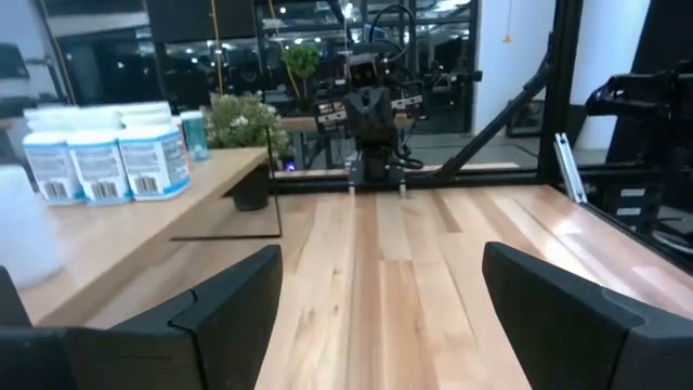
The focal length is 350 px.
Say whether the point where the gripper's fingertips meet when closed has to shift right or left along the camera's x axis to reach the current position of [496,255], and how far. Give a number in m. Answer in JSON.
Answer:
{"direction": "right", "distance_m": 0.031}

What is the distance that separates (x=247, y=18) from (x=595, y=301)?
3495 millimetres

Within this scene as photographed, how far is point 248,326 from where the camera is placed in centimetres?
8.0

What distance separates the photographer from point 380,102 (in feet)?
1.800

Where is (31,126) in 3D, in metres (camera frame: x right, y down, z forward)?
(-0.277, -0.063, 0.302)

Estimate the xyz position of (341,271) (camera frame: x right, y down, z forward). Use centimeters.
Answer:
(-1.1, 9.6, 46.1)

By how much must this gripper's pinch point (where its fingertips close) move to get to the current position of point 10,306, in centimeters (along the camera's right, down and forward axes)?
(-15.1, 2.5, 3.4)

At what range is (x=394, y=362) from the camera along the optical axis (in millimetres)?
313

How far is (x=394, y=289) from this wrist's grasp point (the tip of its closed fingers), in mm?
321

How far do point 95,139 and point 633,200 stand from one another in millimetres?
935

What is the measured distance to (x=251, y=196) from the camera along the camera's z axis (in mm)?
679

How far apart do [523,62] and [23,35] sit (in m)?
4.875

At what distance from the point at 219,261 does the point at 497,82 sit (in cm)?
408.9

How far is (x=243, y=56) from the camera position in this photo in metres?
3.121

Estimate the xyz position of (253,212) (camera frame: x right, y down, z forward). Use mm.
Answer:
(-184, 28, 674)

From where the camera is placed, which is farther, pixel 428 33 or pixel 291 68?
pixel 428 33

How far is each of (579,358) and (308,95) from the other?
2394 mm

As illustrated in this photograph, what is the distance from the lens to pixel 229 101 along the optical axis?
0.619 meters

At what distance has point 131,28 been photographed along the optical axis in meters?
3.311

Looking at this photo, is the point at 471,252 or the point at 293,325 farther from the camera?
the point at 471,252

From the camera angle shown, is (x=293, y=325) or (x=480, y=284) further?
(x=480, y=284)

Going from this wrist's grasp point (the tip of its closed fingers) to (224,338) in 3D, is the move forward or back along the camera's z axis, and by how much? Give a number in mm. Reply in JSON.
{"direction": "back", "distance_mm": 40}

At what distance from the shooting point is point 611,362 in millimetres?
60

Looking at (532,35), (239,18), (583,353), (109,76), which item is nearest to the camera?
(583,353)

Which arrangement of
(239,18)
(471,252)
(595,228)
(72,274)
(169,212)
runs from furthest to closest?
(239,18), (595,228), (471,252), (169,212), (72,274)

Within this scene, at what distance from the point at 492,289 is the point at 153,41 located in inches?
149.84

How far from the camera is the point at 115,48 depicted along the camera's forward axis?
131.83 inches
